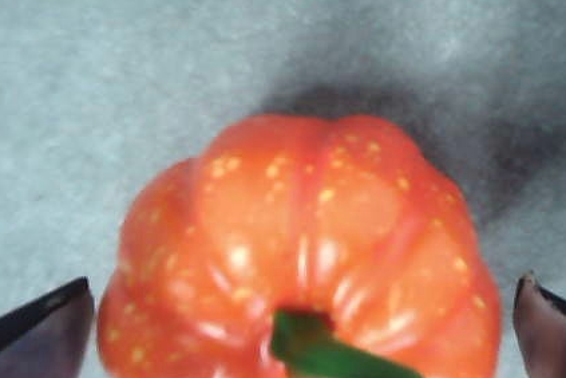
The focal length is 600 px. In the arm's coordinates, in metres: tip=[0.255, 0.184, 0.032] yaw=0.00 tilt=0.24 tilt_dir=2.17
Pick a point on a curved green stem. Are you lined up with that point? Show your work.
Curved green stem: at (339, 361)
Spot straight below the gripper: (305, 294)
Offset right in the image ≈ 0.011 m
Offset up in the image ≈ 0.009 m, ignoring height (the point only appears below the landing spot because of the viewpoint)
Image right, in the arm's axes = (cos(yaw), sin(yaw)) = (cos(0.00), sin(0.00)) = (1.000, 0.000)
Image up, in the arm's axes = (-sin(yaw), cos(yaw)) = (0.000, 1.000)
Move = offset right × image right + offset up × image up = 0.011 × (1.000, 0.000) + 0.009 × (0.000, 1.000) = (0.011, 0.009) m
New position = tip + move = (0.255, 0.184) + (0.011, 0.009) = (0.266, 0.193) m
Length of the move = √(0.011² + 0.009²) = 0.014 m
Lined up (within 0.02 m)? 0.014 < 0.02, so yes
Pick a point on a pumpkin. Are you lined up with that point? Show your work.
Pumpkin: at (299, 292)
Spot straight below the gripper: (305, 294)
Offset right in the image ≈ 0.004 m
Offset up in the image ≈ 0.014 m
Image right, in the arm's axes = (cos(yaw), sin(yaw)) = (cos(0.00), sin(0.00)) = (1.000, 0.000)
Image up, in the arm's axes = (-sin(yaw), cos(yaw)) = (0.000, 1.000)
Move = offset right × image right + offset up × image up = 0.004 × (1.000, 0.000) + 0.014 × (0.000, 1.000) = (0.004, 0.014) m
New position = tip + move = (0.255, 0.184) + (0.004, 0.014) = (0.259, 0.198) m
Length of the move = √(0.004² + 0.014²) = 0.015 m
Lined up (within 0.02 m)? 0.015 < 0.02, so yes
